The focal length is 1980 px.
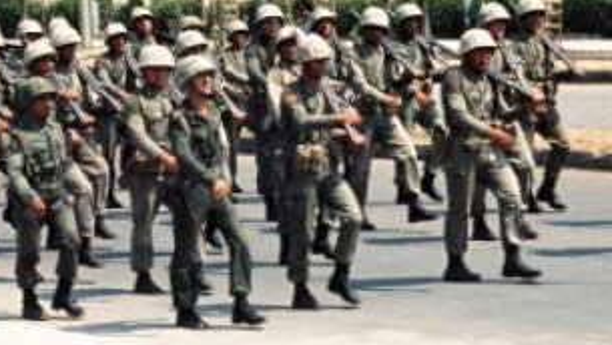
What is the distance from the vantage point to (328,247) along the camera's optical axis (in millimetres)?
15601

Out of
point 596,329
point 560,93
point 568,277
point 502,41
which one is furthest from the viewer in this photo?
point 560,93

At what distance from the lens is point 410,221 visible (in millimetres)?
17837

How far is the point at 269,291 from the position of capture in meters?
14.1

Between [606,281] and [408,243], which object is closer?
[606,281]

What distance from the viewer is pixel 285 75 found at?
15.7m

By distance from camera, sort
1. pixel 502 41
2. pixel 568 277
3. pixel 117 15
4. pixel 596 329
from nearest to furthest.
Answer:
pixel 596 329 < pixel 568 277 < pixel 502 41 < pixel 117 15

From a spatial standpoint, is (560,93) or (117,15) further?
(117,15)

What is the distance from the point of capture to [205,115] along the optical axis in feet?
40.5

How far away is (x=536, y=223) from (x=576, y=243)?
1.38 m

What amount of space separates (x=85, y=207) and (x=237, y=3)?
5185 centimetres

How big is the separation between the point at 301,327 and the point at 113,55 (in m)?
6.76

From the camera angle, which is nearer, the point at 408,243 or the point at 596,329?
the point at 596,329

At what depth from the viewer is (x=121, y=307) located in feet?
44.3

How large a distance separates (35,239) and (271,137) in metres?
4.63

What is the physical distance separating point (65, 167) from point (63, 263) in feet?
2.22

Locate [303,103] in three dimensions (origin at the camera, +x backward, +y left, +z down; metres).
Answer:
(-12.93, 0.01, -0.45)

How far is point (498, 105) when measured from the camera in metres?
15.9

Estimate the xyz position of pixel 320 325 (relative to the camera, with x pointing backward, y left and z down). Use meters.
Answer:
(-12.38, -0.09, 0.95)

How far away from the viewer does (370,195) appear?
2013 cm

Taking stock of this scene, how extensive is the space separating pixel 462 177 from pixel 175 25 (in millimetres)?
25245

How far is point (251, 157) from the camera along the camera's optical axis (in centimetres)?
2540

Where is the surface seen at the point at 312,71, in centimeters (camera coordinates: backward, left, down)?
(-1302, -4, -67)
